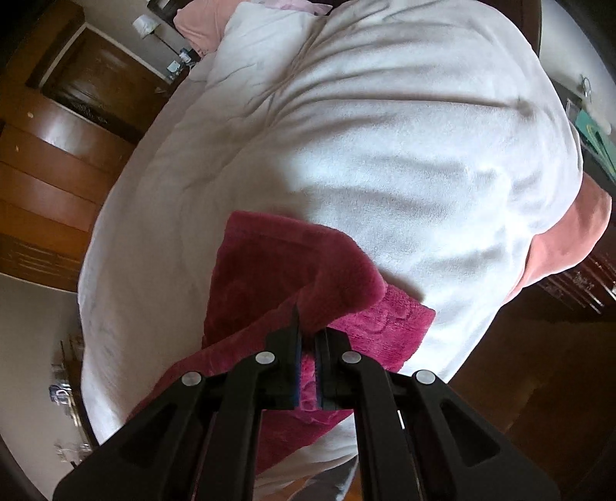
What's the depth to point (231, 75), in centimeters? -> 41 cm
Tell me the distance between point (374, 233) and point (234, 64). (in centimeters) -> 51 cm
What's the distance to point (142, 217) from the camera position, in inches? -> 18 in
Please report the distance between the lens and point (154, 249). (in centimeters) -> 42 cm
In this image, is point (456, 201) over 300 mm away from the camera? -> No
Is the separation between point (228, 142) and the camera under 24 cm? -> No
